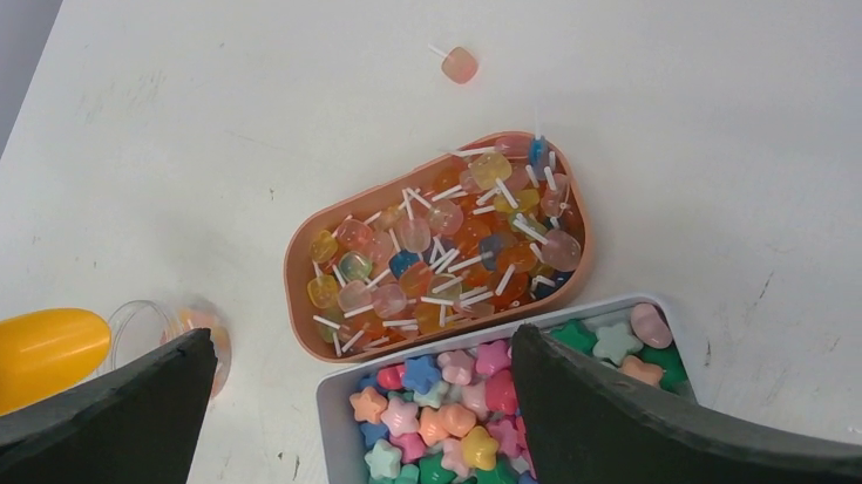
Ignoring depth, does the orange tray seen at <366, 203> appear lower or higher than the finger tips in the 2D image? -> In the 2D image, the orange tray seen at <366, 203> appears higher than the finger tips.
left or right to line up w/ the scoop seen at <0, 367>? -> For the scoop seen at <0, 367>, it's left.
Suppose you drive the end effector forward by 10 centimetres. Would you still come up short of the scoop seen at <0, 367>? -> no
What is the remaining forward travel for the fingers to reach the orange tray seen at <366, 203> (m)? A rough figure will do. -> Estimated 0.17 metres.
